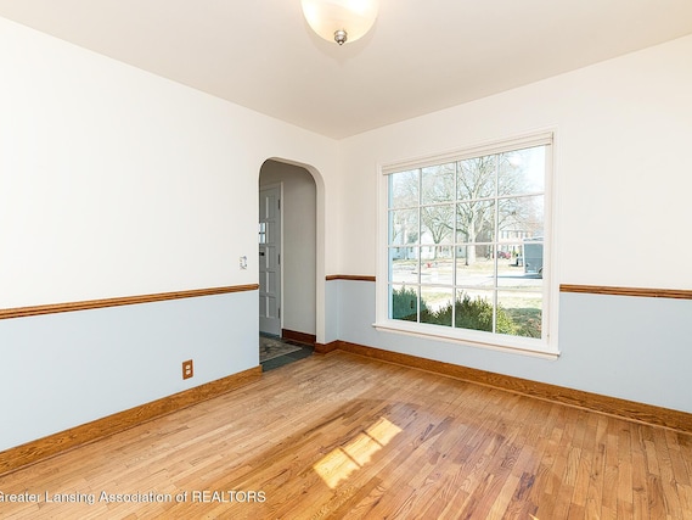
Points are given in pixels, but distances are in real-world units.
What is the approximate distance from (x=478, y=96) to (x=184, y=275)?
112 inches

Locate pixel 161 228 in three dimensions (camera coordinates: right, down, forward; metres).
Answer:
(-1.37, -0.23, 2.51)

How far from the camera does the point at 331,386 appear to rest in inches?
117

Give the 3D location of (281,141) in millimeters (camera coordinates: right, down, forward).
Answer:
(-647, -1181, 3393)

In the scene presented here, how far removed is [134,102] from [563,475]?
3491 mm

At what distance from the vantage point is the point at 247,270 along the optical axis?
3130mm

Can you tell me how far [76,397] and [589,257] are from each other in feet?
11.7

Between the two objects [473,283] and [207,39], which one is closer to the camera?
[207,39]

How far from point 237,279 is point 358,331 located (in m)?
1.53

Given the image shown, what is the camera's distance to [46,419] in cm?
198

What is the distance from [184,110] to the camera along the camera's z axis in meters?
2.64

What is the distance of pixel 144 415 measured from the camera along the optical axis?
7.83ft

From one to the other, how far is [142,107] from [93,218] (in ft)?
2.85

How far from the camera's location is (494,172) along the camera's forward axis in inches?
116

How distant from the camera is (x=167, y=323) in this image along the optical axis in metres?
2.54

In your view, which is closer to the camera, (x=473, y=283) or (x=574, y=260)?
(x=574, y=260)

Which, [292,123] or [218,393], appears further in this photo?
[292,123]

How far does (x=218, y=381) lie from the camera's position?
2.85 meters

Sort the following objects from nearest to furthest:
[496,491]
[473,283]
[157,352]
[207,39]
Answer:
1. [496,491]
2. [207,39]
3. [157,352]
4. [473,283]

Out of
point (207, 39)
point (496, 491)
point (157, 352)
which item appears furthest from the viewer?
point (157, 352)

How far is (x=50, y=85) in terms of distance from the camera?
6.59 ft

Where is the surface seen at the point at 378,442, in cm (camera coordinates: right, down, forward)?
(20, 112, 209)

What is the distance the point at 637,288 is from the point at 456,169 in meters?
1.65
